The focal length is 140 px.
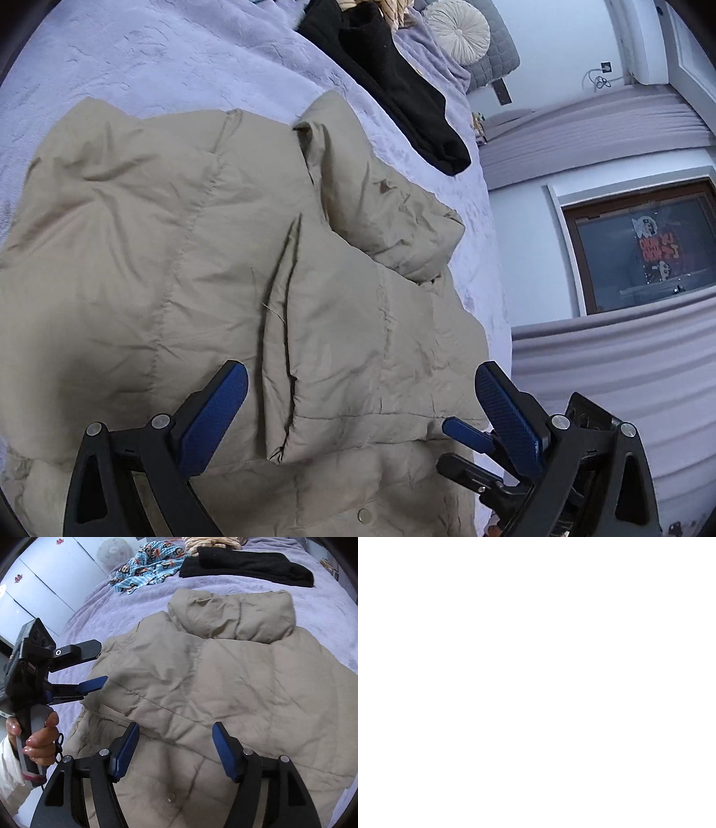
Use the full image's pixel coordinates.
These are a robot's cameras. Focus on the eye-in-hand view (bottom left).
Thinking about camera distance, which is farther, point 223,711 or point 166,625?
point 166,625

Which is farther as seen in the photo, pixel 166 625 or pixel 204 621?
pixel 166 625

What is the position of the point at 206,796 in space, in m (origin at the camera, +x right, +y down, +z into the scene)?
(0.037, 0.127, 0.124)

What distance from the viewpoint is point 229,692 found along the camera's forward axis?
0.526 feet

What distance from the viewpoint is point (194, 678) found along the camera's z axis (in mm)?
181

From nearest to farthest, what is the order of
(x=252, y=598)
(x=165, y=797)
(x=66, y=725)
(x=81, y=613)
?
(x=165, y=797) → (x=252, y=598) → (x=66, y=725) → (x=81, y=613)

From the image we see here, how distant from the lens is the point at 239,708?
15.0cm

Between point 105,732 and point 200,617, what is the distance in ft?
0.844

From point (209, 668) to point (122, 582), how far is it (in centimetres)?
57.3

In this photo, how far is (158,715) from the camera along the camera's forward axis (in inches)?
6.89

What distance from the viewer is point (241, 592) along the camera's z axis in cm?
24.8

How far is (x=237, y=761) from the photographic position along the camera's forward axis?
2.62 inches

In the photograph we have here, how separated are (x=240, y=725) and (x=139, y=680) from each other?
157 millimetres

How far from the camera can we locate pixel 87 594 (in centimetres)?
128.6

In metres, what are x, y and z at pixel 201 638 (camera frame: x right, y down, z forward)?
(0.042, -0.081, 0.206)

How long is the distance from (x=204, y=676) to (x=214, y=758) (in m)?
0.103

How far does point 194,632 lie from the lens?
0.726 feet

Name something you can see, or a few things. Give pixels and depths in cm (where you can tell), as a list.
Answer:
- purple bed (324, 610)
- beige puffer jacket (224, 682): 16.5 cm
